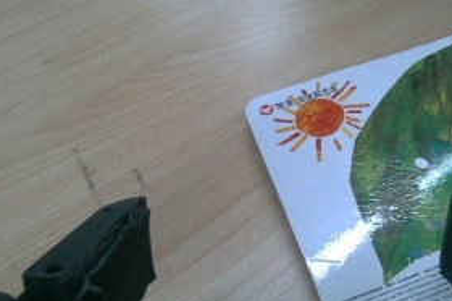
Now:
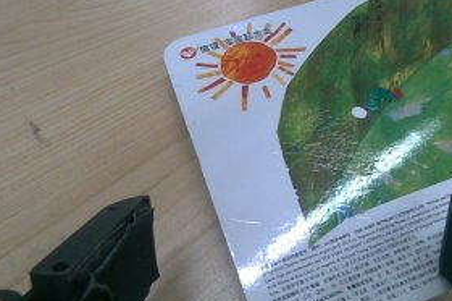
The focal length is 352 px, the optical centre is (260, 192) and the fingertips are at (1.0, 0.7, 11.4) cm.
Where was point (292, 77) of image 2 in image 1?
[359, 130]
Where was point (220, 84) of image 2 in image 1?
[296, 138]
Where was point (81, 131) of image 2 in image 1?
[176, 178]
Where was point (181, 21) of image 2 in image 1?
[254, 78]
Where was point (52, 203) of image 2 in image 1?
[158, 240]
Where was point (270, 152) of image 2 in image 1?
[344, 198]
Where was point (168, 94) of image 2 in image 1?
[248, 144]
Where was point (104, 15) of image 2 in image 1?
[188, 73]
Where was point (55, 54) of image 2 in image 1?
[150, 109]
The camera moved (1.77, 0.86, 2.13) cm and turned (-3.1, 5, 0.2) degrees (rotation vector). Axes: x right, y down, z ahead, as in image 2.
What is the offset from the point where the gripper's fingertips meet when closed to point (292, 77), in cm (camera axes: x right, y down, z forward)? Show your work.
Match in image 1: (359, 130)
Lens distortion: small
With the camera's turn undone = (359, 130) rotated by (3.1, -5, -0.2) degrees = (327, 111)
Shift in x = 327 - 292 = 35 px
Pixels from centre = 327 - 260 = 67 px
Depth = (focal length * move right - pixels from centre * move ahead) / shift = (352 * 1.77 - 67 * 2.13) / 35 = (623.04 - 142.71) / 35 = 480.33 / 35 = 13.7 cm
Right of the camera = (x - centre x) * depth / focal length = (292 - 260) * 13.7 / 352 = 1.2 cm
Down from the camera = (y - centre y) * depth / focal length = (77 - 192) * 13.7 / 352 = -4.5 cm
Offset = (right, down, depth) - fingertips = (1.2, -4.5, 13.7) - (1.0, 0.7, 11.4) = (0.2, -5.2, 2.3) cm
Between the fingers? no
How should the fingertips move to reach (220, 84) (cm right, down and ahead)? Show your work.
Match in image 1: (296, 138)
Lens distortion: small
With the camera's turn undone = (296, 138) rotated by (3.1, -5, -0.2) degrees = (265, 119)
Shift in x = 265 - 220 = 45 px
Pixels from centre = 265 - 260 = 5 px
Depth = (focal length * move right - pixels from centre * move ahead) / shift = (352 * 1.77 - 5 * 2.13) / 45 = (623.04 - 10.65) / 45 = 612.39 / 45 = 13.6 cm
Right of the camera = (x - centre x) * depth / focal length = (220 - 260) * 13.6 / 352 = -1.5 cm
Down from the camera = (y - centre y) * depth / focal length = (84 - 192) * 13.6 / 352 = -4.2 cm
Offset = (right, down, depth) - fingertips = (-1.5, -4.2, 13.6) - (1.0, 0.7, 11.4) = (-2.5, -4.9, 2.2) cm
Between the fingers? no
